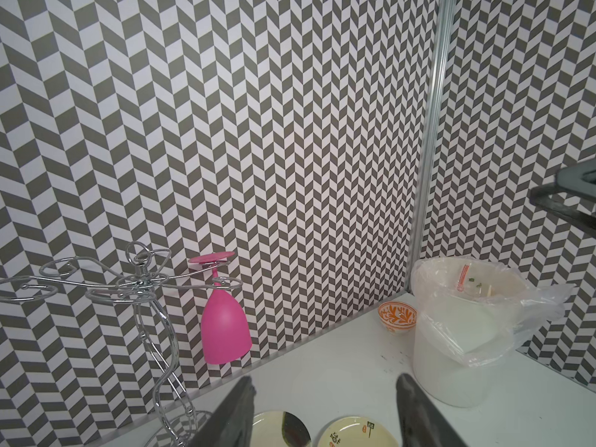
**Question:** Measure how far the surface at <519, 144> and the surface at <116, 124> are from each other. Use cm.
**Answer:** 81.6

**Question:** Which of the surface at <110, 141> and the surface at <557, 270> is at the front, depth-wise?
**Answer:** surface at <110, 141>

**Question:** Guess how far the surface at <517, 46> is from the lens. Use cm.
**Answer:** 56.0

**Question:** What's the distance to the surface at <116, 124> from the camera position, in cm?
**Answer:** 40.3

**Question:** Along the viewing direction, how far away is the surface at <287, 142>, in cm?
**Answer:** 53.9

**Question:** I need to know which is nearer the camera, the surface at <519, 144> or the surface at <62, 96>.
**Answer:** surface at <62, 96>

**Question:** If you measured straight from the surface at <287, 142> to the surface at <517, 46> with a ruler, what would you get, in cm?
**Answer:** 55.9

